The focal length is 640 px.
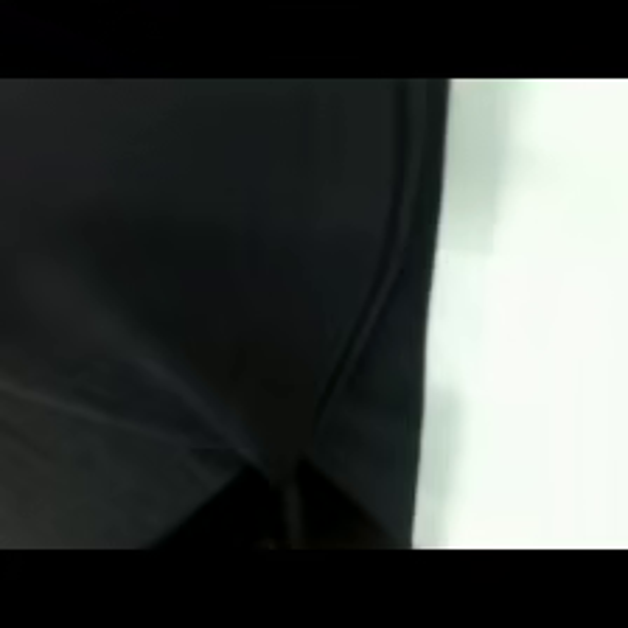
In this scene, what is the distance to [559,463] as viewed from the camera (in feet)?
0.592

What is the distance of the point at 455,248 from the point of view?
0.164m

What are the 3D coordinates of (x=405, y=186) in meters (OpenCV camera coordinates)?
(0.034, -0.041, 0.163)

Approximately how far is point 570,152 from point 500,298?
3.9 centimetres

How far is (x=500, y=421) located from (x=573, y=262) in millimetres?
52

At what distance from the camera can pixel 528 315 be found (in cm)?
16.4

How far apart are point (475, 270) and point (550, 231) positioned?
0.020m

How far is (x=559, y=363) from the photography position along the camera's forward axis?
0.166 meters

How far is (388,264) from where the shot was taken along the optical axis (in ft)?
0.578

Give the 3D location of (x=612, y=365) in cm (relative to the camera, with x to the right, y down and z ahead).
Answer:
(8.4, 0.4, 16.0)

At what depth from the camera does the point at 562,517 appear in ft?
0.619

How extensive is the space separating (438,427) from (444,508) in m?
0.032

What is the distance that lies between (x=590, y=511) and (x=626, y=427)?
0.031 metres

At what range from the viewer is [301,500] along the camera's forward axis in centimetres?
16.3

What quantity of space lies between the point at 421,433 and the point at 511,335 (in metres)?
0.046

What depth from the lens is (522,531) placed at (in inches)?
7.81

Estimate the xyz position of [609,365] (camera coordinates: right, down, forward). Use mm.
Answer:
(84, 4, 160)

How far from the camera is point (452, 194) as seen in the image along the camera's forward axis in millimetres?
159
